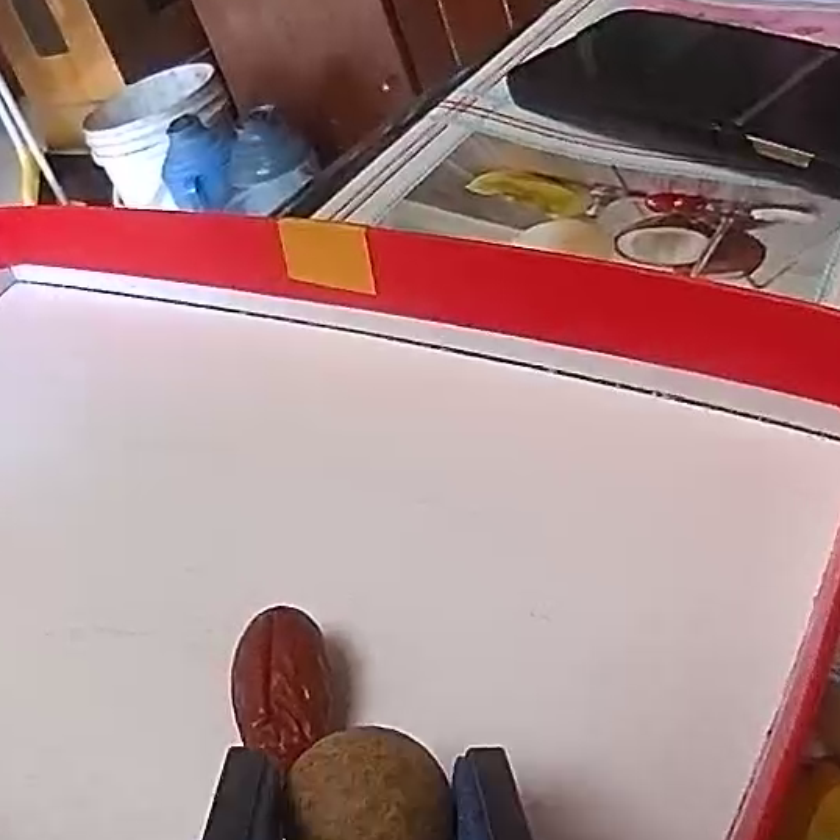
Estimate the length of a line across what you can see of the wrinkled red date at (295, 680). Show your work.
Actual size ≈ 1.7 cm
Edges: (232, 703), (335, 667)
Size in pixels = √((335 − 232)² + (703 − 667)²) = 109 px
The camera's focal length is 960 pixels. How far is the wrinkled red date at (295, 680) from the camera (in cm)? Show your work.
Distance = focal length × actual size ÷ size in pixels = 960 × 1.7 ÷ 109 = 15.0 cm
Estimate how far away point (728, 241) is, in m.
0.227
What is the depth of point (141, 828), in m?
0.151
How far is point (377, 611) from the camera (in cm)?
16.8
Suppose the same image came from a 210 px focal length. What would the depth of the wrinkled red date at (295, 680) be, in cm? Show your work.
Distance = focal length × actual size ÷ size in pixels = 210 × 1.7 ÷ 109 = 3.3 cm
